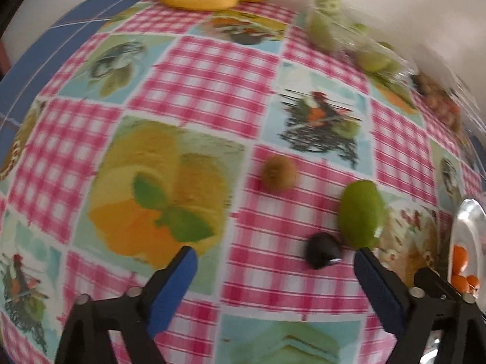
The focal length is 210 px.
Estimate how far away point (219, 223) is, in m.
0.135
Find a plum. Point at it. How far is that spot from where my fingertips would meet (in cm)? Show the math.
Where the fingertips would meet: pixel (273, 243), depth ≈ 13.1 cm
Plum: pixel (321, 250), depth ≈ 13.0 cm
Ahead = object depth − fingertip depth = 13.0 − 13.1 = -0.1 cm
Right of the fingertips ≈ 3.1 cm
Down from the fingertips ≈ 0.5 cm
Straight-line distance = √(ahead² + right² + down²) = √((-0.1)² + 3.1² + 0.5²) = 3.1 cm
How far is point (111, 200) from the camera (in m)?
0.115
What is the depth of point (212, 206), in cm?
13.7
